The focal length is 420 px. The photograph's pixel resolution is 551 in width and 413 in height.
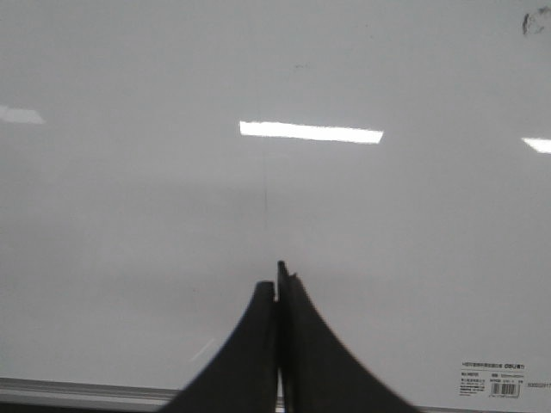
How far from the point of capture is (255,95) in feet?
1.00

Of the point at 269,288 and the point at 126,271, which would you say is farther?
the point at 126,271

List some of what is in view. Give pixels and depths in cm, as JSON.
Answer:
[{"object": "printed label", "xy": [504, 379], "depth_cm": 32.3}, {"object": "whiteboard", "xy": [128, 214], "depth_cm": 31.2}]

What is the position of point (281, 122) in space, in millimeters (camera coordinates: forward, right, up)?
(305, 7, 53)

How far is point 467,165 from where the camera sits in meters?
0.30

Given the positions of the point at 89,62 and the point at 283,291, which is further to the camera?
the point at 89,62

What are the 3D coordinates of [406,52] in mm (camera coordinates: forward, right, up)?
(301, 95, 101)

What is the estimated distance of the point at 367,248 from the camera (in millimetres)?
312

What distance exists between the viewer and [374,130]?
304 millimetres

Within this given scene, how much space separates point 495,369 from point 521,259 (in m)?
0.09

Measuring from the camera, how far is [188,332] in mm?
322

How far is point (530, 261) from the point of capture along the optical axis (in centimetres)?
31.2

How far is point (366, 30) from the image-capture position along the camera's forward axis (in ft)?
0.99

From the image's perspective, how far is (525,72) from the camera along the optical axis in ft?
0.99

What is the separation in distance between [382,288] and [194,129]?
18.1 cm

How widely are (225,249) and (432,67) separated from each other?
197 millimetres

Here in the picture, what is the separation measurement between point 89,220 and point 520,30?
0.34 metres
